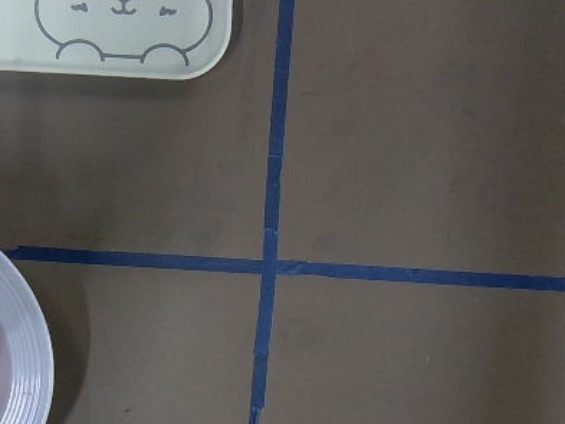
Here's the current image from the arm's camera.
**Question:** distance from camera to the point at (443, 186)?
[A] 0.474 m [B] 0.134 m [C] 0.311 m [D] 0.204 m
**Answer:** A

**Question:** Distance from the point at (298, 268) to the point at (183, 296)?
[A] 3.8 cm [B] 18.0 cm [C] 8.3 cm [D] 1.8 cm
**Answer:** C

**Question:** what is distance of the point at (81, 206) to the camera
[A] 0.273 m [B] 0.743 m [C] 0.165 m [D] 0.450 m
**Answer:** D

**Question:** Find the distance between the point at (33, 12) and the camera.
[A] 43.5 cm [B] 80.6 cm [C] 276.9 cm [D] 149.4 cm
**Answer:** A

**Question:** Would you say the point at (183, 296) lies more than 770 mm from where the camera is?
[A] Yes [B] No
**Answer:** B

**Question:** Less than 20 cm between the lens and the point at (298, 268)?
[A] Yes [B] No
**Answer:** B

